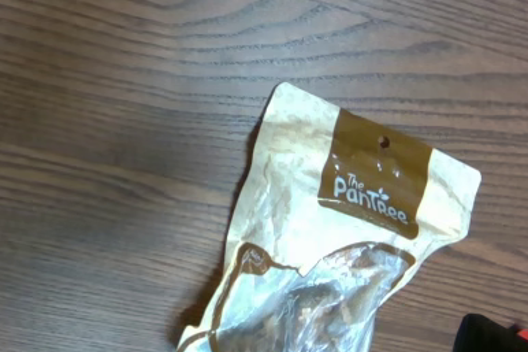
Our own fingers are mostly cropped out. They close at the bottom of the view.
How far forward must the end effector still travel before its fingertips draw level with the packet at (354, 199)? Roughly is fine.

It's 17 centimeters.

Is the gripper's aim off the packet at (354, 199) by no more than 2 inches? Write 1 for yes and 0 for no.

0

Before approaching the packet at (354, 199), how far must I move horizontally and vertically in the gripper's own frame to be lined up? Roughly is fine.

It's 9 centimeters to the right and 5 centimeters down.

